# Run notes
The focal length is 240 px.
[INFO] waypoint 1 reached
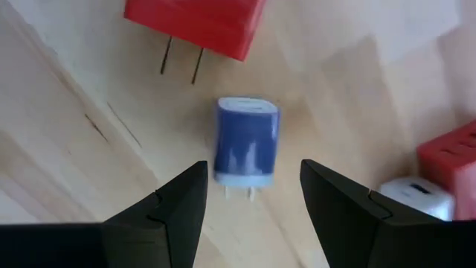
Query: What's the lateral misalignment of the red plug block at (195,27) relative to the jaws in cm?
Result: left 2.5
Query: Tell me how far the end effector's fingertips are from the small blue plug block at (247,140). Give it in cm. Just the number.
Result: 1.9
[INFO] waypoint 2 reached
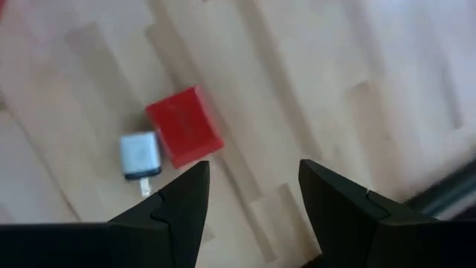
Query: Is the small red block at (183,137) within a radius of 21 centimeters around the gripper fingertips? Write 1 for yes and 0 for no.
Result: 1
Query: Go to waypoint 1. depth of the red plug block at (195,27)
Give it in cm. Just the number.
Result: 8.4
